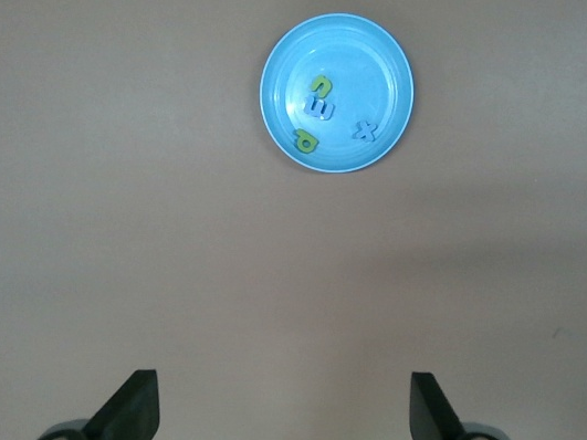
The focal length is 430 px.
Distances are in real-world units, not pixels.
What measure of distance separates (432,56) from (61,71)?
0.506m

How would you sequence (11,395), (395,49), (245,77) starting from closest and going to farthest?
(395,49)
(245,77)
(11,395)

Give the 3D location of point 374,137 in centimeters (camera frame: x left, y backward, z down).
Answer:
(-10.9, -57.9, -11.1)

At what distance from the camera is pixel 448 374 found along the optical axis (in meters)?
0.639

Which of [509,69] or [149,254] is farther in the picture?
[149,254]

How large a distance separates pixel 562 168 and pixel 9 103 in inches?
30.60

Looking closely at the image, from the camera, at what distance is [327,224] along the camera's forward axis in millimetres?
615

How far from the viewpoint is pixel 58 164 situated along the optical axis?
630mm

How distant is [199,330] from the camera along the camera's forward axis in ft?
2.159

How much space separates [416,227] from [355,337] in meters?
0.190

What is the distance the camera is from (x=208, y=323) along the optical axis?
655 millimetres

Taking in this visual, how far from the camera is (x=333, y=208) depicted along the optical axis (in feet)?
2.001

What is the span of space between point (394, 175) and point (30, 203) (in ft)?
1.742

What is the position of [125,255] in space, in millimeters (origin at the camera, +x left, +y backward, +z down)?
(250, -646, 54)

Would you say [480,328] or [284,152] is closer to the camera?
[284,152]

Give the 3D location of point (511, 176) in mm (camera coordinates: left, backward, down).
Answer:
(-303, -583, -61)

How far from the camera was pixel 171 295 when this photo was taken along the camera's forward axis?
652 mm

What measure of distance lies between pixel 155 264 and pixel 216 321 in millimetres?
124

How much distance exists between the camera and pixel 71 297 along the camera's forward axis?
2.181ft

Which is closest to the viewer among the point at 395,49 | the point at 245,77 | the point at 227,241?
the point at 395,49

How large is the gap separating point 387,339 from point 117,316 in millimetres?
415

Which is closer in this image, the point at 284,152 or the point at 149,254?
the point at 284,152

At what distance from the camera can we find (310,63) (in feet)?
1.881
